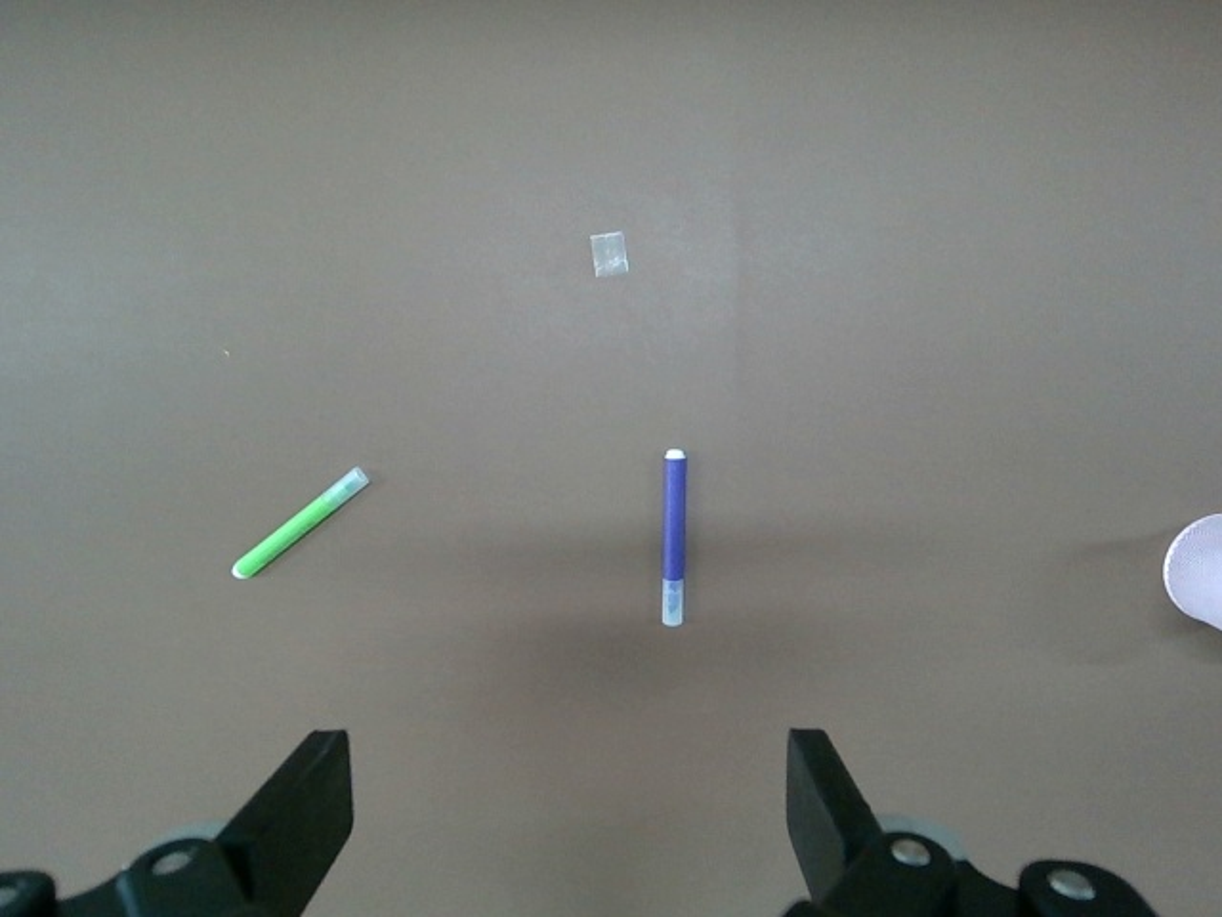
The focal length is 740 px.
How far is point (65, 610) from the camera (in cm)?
60.3
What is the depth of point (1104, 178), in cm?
50.3
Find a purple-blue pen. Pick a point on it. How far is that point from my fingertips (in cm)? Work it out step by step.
Where the fingertips would meet: pixel (570, 746), depth ≈ 16.4 cm
Purple-blue pen: pixel (676, 463), depth ≈ 54.6 cm
Forward = object depth − fingertip depth = 54.6 − 16.4 = 38.2 cm
Right of the fingertips ≈ 5.4 cm
Down from the fingertips ≈ -6.5 cm
Total distance = √(forward² + right² + down²) = √(38.2² + 5.4² + (-6.5)²) = 39.1 cm
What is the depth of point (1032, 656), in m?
0.552
